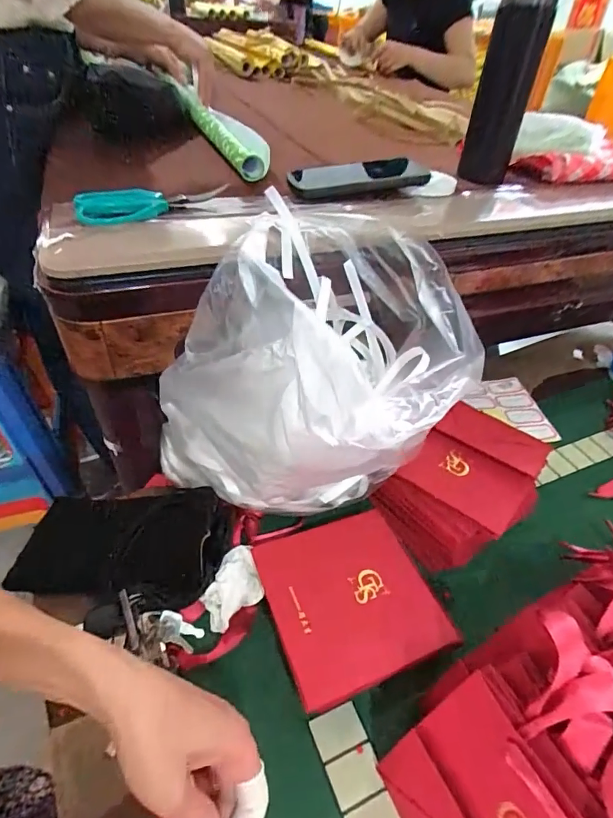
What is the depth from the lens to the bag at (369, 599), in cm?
41.9
